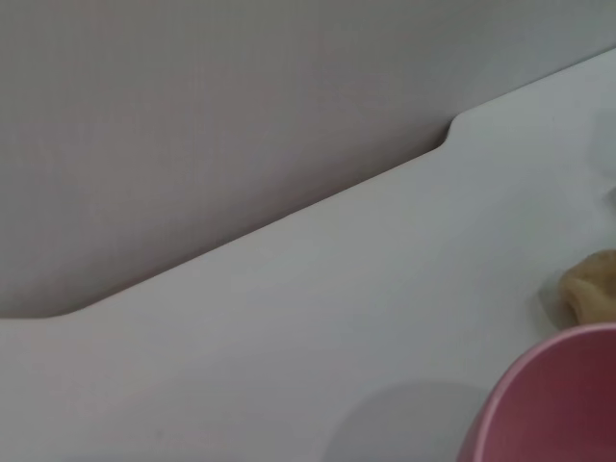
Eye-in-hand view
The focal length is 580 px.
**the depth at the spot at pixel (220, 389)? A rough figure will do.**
Approximately 30 centimeters.

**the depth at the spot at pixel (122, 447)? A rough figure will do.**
Approximately 27 centimeters.

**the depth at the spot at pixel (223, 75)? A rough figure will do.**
Approximately 32 centimeters.

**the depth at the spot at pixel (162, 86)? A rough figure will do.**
Approximately 30 centimeters.

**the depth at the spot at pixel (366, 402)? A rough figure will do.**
Approximately 30 centimeters.

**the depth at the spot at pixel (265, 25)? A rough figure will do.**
Approximately 31 centimeters.

